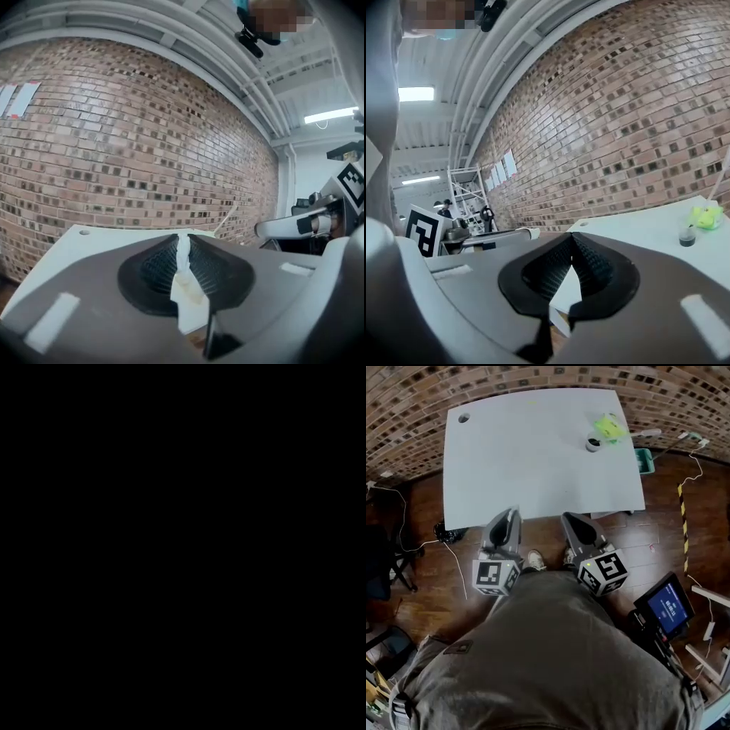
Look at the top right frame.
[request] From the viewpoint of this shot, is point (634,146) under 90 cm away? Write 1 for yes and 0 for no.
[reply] 1
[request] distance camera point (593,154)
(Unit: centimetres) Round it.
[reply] Approx. 68 cm
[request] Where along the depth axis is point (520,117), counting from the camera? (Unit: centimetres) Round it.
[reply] Approx. 114 cm
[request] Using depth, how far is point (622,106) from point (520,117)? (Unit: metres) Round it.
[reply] Approx. 1.01 m
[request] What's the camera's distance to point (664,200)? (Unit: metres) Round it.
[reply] Approx. 0.42 m
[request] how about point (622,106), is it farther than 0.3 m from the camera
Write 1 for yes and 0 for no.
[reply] 1
